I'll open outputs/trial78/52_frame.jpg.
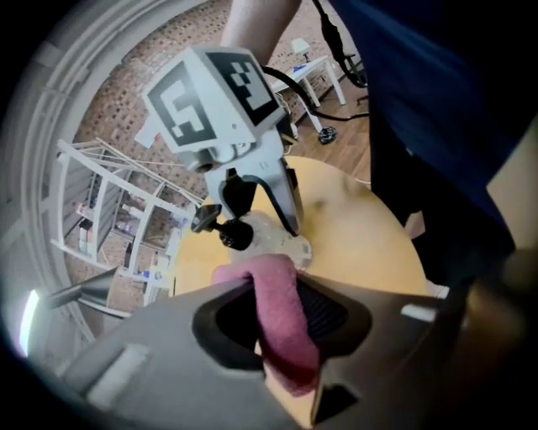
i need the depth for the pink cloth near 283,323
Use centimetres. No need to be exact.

roughly 6 cm

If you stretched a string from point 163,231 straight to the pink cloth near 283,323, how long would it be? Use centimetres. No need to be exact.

roughly 192 cm

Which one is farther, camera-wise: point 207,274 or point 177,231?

point 177,231

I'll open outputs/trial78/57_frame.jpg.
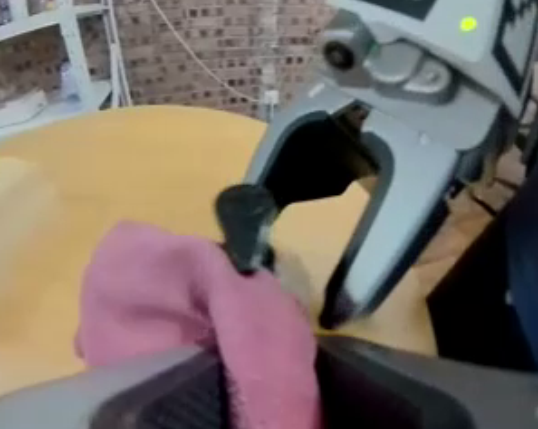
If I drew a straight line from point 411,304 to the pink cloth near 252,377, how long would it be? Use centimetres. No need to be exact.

roughly 24 cm

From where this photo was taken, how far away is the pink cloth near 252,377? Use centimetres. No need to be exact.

roughly 8 cm

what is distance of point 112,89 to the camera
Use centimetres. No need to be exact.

roughly 116 cm

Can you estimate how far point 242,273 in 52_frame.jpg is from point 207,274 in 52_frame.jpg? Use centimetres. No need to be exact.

roughly 34 cm

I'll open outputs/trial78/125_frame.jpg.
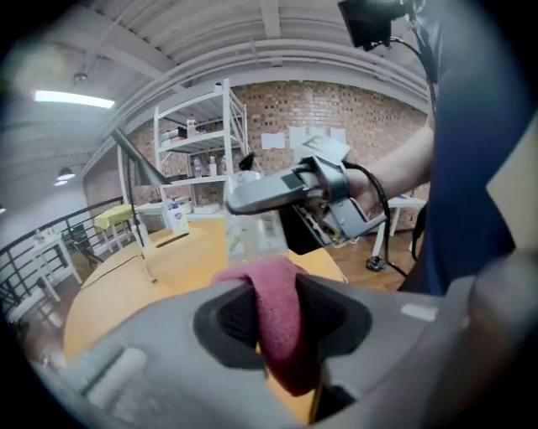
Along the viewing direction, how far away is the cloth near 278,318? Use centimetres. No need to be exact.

roughly 7 cm

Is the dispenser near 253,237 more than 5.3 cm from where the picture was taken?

yep

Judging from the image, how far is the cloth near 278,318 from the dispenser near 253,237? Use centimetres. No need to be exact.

roughly 7 cm

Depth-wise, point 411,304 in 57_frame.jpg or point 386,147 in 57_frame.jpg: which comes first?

point 386,147 in 57_frame.jpg

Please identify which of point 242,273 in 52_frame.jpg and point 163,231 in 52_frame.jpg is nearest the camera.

point 242,273 in 52_frame.jpg

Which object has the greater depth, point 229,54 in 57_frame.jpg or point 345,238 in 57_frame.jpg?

point 229,54 in 57_frame.jpg

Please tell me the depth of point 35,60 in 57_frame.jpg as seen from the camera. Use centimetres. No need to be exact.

roughly 107 cm

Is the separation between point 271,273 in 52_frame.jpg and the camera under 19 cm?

yep

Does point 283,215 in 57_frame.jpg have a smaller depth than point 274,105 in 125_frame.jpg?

yep

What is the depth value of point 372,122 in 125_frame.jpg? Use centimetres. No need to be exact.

roughly 126 cm

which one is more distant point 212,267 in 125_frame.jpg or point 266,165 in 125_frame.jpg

point 266,165 in 125_frame.jpg

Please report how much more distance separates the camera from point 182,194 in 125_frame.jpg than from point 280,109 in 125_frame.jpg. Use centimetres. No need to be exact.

roughly 44 cm

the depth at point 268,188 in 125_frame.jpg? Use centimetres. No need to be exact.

roughly 12 cm

